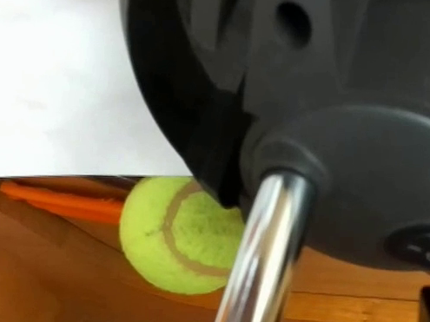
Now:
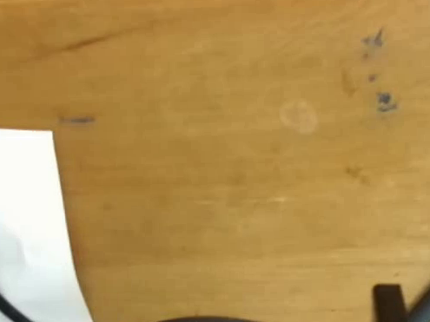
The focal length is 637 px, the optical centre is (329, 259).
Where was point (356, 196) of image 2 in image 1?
out of view
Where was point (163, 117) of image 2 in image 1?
out of view
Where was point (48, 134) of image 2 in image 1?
out of view
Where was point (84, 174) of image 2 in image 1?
out of view
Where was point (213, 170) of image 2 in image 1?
out of view
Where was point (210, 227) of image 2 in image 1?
out of view
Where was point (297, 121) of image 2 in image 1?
out of view
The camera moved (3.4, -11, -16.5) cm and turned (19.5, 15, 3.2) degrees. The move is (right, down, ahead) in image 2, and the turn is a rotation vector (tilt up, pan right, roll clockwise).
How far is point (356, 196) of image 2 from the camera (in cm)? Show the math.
In image 1: out of view, so can't triangulate
Depth ~ 29.2 cm
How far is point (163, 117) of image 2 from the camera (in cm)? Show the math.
In image 1: out of view, so can't triangulate
Depth ~ 26.8 cm
